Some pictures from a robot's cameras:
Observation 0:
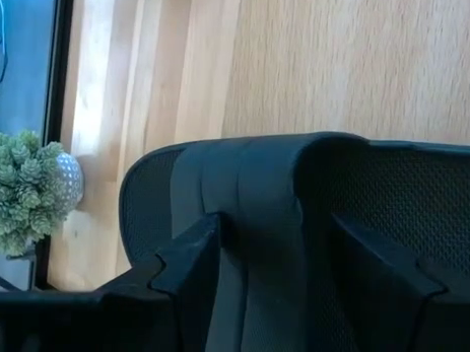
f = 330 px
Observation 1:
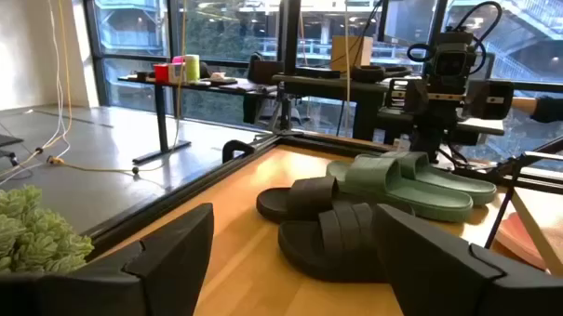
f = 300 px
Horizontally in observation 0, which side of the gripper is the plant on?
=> left
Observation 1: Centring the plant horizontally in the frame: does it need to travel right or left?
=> right
